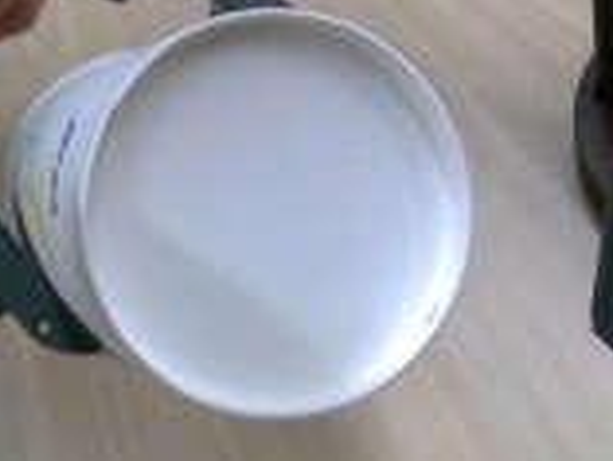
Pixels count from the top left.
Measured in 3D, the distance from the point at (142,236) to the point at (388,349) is 3.7cm.
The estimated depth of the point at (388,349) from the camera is 12.1cm.
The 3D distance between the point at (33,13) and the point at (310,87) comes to 12.9cm.
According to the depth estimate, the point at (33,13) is 21.7cm from the camera.
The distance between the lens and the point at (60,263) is 12.0cm.
